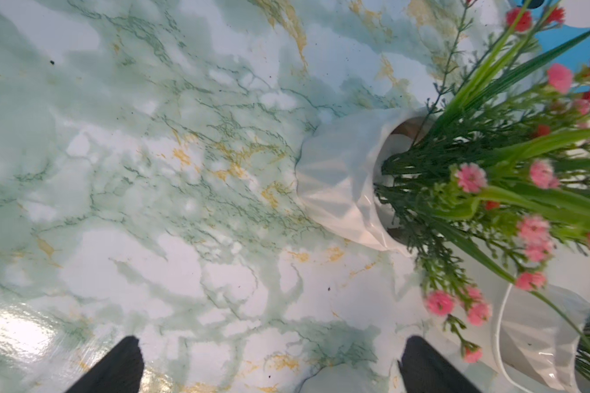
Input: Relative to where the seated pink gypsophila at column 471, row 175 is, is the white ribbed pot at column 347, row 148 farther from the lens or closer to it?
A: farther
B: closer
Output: A: farther
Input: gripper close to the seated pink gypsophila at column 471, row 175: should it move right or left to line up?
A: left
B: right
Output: B: right
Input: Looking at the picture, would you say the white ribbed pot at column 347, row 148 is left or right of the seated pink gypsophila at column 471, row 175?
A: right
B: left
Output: B: left
